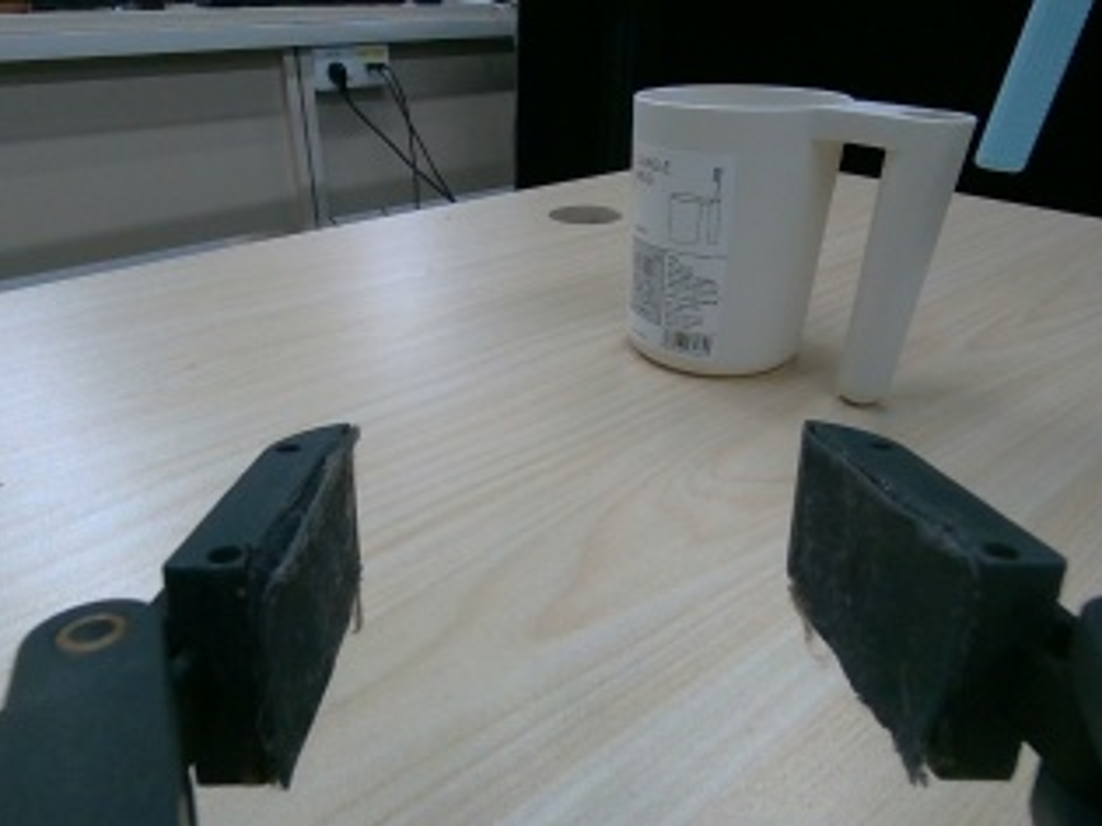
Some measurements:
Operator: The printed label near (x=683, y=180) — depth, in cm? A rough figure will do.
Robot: 26 centimeters
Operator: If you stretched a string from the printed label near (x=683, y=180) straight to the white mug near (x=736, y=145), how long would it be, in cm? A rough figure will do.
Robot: 2 centimeters
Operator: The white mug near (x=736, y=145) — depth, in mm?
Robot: 246 millimeters
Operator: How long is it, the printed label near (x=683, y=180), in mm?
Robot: 72 millimeters
